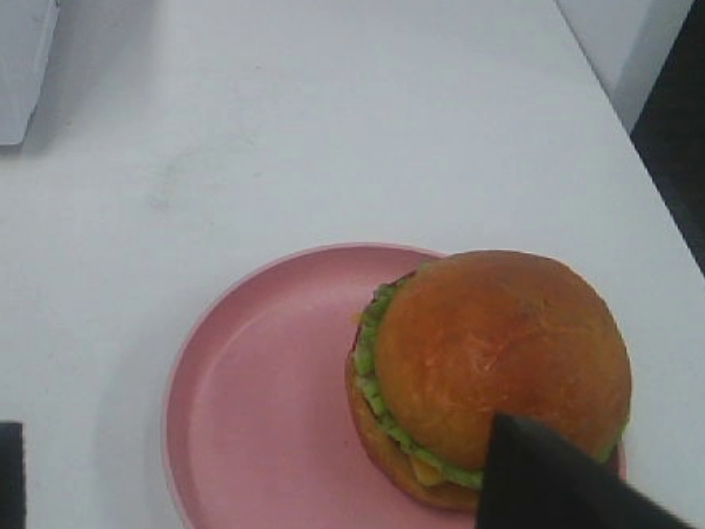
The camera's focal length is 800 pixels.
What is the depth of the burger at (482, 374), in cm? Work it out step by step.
Physical size ~ 11.7 cm
Edge pixels: (355, 423), (616, 324)
Apparent size = sqrt((616 - 355)**2 + (423 - 324)**2) = 279 px
Distance from the camera = focal length * physical size / apparent size = 800 * 11.7 / 279 = 33.5 cm
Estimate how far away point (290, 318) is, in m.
0.430
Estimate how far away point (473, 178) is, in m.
0.515
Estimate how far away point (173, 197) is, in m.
0.503
